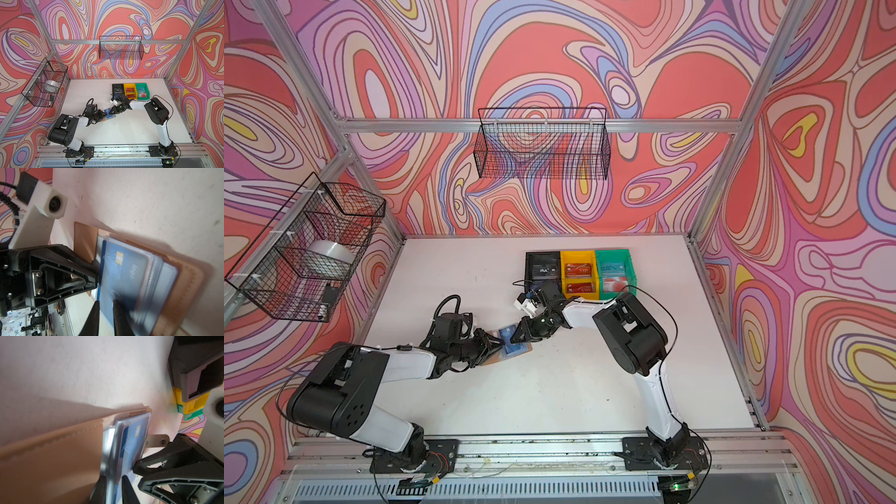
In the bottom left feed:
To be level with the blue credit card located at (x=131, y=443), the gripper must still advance 1.0 inches.
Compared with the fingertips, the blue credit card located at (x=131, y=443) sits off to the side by 0.8 inches right.
